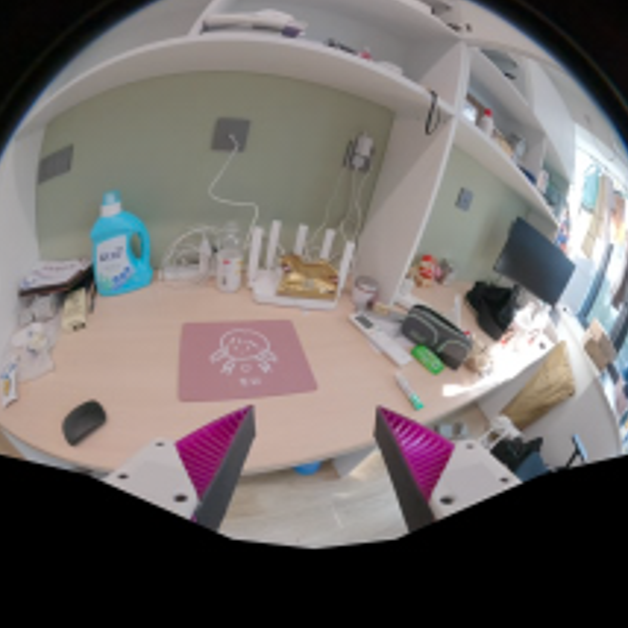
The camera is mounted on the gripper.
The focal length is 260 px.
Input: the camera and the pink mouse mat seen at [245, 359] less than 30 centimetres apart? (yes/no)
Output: no
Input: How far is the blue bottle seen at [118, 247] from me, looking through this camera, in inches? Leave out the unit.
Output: 18.9
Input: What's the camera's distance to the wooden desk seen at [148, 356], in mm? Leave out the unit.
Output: 430
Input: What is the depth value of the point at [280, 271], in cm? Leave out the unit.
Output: 63.0
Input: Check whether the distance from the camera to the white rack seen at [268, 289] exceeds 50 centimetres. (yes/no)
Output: yes
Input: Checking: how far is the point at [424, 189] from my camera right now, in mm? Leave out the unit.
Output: 555
